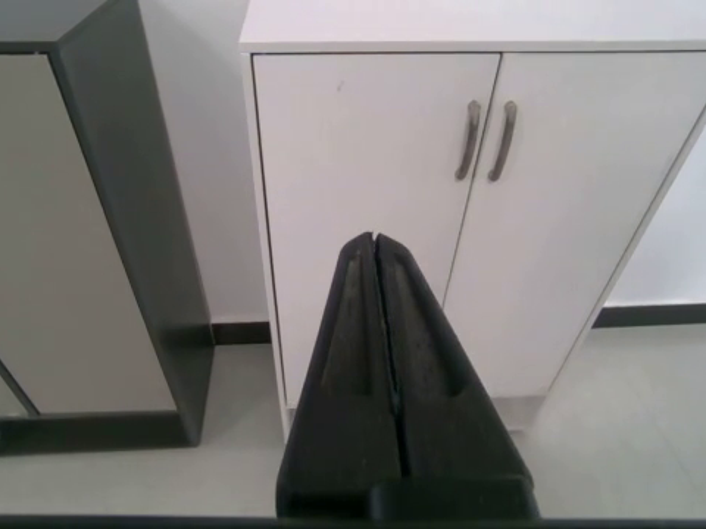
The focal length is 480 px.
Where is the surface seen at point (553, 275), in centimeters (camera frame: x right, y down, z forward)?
(29.5, 1.7, 71.2)

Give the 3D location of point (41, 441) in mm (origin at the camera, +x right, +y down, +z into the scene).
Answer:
(-605, 345, 892)

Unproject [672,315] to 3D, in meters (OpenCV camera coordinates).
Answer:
(0.818, 0.131, 1.242)

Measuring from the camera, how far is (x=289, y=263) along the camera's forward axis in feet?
2.129

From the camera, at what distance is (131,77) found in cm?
64.4

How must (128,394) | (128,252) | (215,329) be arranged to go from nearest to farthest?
1. (128,252)
2. (128,394)
3. (215,329)

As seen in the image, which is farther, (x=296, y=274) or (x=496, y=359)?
(x=496, y=359)

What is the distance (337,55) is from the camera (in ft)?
1.564

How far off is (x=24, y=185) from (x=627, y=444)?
117.4cm

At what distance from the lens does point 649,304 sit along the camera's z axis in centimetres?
123.2

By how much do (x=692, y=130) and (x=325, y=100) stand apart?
1.413ft

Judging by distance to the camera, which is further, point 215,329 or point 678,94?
point 215,329

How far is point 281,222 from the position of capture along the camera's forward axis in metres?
0.603

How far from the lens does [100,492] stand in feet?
2.890

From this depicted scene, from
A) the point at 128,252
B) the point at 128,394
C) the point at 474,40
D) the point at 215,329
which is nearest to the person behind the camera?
the point at 474,40

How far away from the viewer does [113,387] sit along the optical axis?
79.5 centimetres

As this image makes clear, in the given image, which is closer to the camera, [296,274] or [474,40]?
[474,40]

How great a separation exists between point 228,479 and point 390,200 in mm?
660

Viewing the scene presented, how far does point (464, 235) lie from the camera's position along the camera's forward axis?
2.120 feet

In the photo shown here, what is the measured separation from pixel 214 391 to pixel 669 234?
42.59 inches

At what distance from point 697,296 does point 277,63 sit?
125.9cm

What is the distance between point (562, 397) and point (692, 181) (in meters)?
0.527

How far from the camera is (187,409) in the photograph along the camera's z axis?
0.884 m
